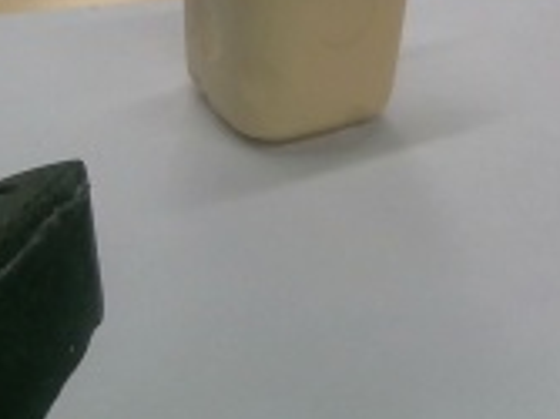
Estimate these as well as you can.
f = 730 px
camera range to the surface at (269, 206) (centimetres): 28.9
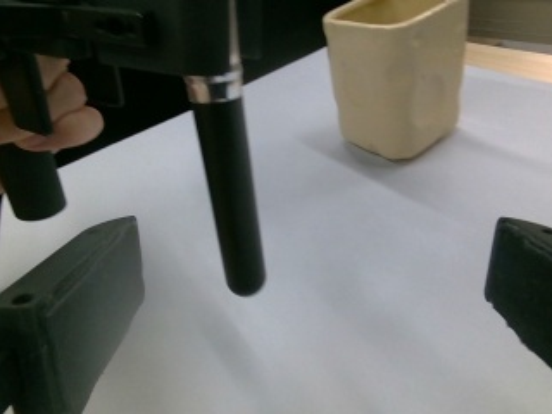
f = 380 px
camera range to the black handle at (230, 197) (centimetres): 12.5
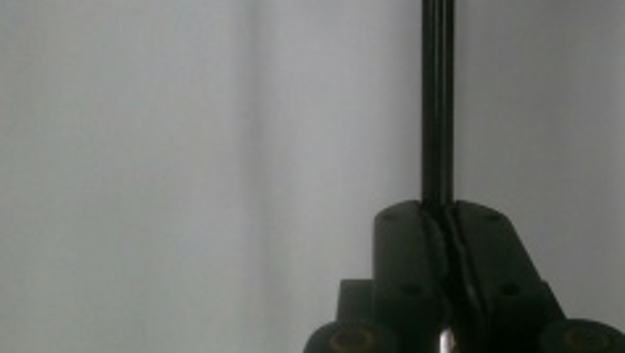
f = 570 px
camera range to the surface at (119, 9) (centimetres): 16.3
